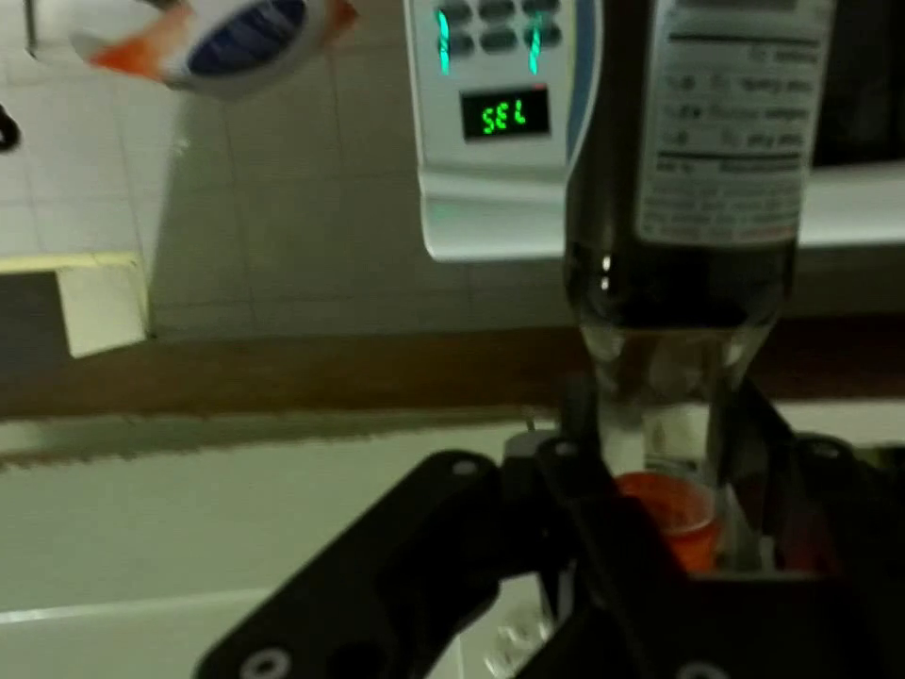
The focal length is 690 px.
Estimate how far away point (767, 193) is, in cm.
12.6
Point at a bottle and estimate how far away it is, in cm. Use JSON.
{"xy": [694, 154], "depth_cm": 12.2}
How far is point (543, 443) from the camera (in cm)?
13.0
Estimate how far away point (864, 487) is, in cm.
11.1
